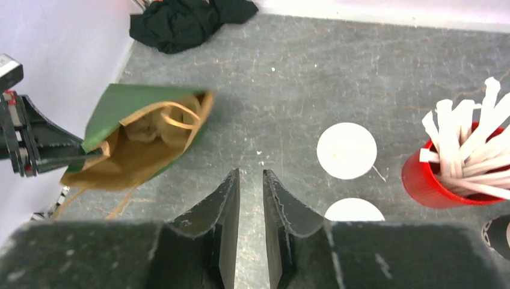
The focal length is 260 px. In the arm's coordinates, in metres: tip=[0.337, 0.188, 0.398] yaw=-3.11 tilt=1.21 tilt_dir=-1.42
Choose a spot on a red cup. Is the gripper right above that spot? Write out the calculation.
Red cup: at (426, 189)
Where the gripper would land: (314, 210)
Error right in the picture ≈ 0.169 m
Error up in the picture ≈ 0.021 m
Picture right, in the arm's axes = (cos(yaw), sin(yaw)) = (cos(-3.11), sin(-3.11)) = (-1.000, -0.032)
Picture up, in the arm's axes = (-sin(yaw), cos(yaw)) = (0.032, -1.000)
Move = error right × picture right + error up × picture up = 0.169 × (-1.000, -0.032) + 0.021 × (0.032, -1.000) = (-0.168, -0.026) m
Goal = tip + move = (0.337, 0.188) + (-0.168, -0.026) = (0.169, 0.162) m
Length of the move = √((-0.168)² + (-0.026)²) = 0.170 m
Lined up (within 0.02 m)? 0.170 ≥ 0.02, so no
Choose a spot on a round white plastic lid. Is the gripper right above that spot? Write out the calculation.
Round white plastic lid: at (346, 144)
Where the gripper would land: (314, 210)
Error right in the picture ≈ 0.066 m
Error up in the picture ≈ 0.094 m
Picture right, in the arm's axes = (cos(yaw), sin(yaw)) = (cos(-3.11), sin(-3.11)) = (-1.000, -0.032)
Picture up, in the arm's axes = (-sin(yaw), cos(yaw)) = (0.032, -1.000)
Move = error right × picture right + error up × picture up = 0.066 × (-1.000, -0.032) + 0.094 × (0.032, -1.000) = (-0.063, -0.096) m
Goal = tip + move = (0.337, 0.188) + (-0.063, -0.096) = (0.274, 0.092) m
Length of the move = √((-0.063)² + (-0.096)²) = 0.115 m
Lined up (within 0.02 m)? 0.115 ≥ 0.02, so no
